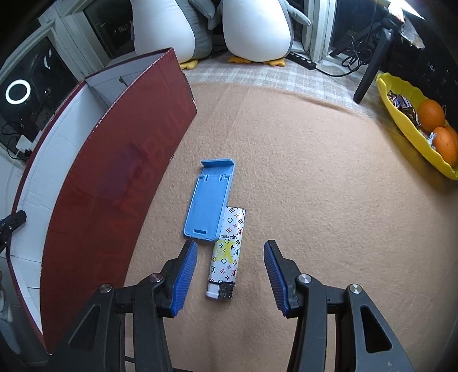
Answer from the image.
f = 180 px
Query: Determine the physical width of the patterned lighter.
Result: approximately 2.2 centimetres
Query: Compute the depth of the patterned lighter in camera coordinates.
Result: approximately 14.3 centimetres
